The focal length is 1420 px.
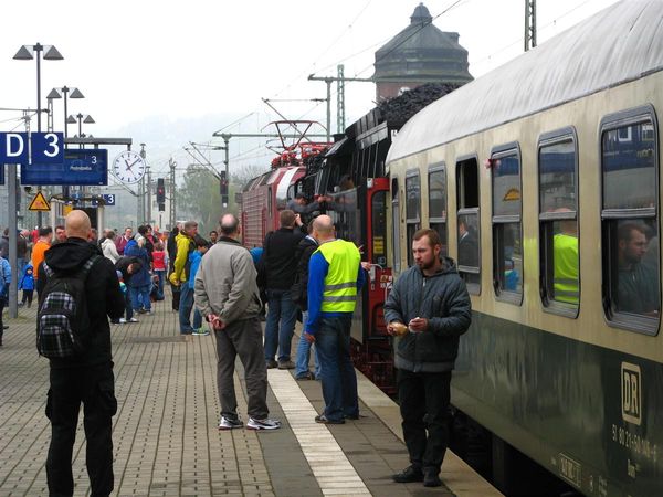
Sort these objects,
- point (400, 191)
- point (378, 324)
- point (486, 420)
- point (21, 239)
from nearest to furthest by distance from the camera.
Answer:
point (486, 420), point (400, 191), point (378, 324), point (21, 239)

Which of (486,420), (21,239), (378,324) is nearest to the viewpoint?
(486,420)

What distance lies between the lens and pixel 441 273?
8.70 metres

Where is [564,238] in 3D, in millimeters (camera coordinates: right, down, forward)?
(1214, -55, 7410)

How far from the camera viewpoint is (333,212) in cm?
1872

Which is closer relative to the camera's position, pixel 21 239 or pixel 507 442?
pixel 507 442

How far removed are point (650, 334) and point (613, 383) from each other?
24.7 inches

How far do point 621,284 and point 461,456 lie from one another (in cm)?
600

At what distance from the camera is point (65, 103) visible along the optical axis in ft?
168

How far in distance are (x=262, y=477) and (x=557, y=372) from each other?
2773 mm

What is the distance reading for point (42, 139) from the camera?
26.4 m

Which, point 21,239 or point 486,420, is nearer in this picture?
point 486,420

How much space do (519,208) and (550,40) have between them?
110 centimetres

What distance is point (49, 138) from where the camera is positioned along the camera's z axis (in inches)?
1043

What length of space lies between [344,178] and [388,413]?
598 centimetres

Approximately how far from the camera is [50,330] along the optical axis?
8156mm

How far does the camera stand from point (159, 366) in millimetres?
17969

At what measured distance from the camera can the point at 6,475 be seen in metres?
9.84

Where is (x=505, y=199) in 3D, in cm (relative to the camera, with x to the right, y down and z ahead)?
(109, -31, 886)

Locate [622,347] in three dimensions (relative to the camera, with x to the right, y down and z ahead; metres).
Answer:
(1.29, 0.44, 6.28)

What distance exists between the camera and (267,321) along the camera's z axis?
16438 millimetres

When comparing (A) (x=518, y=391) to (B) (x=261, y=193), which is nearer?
(A) (x=518, y=391)

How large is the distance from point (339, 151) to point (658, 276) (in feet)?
45.9
